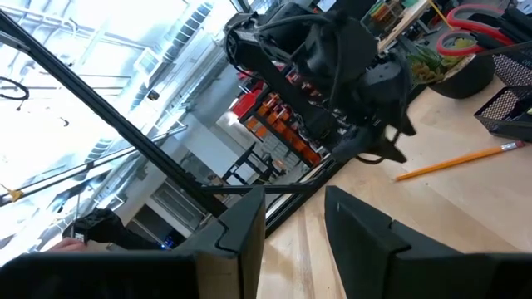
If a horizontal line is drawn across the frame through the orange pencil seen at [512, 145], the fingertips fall below it.
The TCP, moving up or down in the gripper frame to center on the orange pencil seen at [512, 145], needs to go 0.051 m down.
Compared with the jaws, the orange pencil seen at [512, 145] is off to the right.
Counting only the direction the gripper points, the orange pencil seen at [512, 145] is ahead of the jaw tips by 0.206 m.
